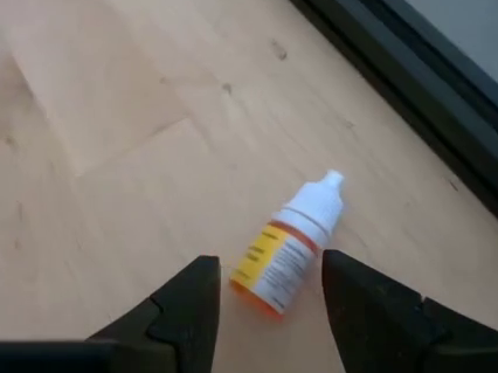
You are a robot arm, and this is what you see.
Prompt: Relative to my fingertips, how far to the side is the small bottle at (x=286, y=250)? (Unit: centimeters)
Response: right: 0.4 cm

